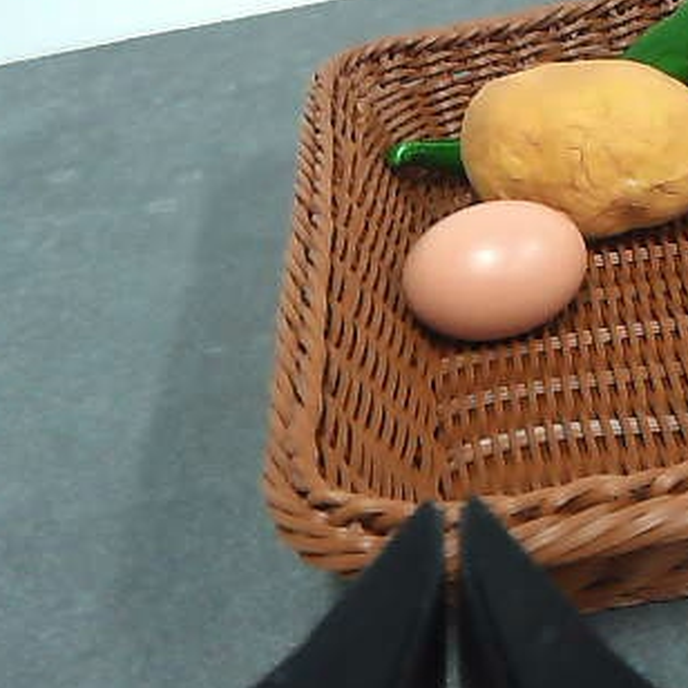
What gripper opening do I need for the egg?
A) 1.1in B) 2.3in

B

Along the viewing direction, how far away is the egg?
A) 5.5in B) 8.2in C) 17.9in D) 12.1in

D

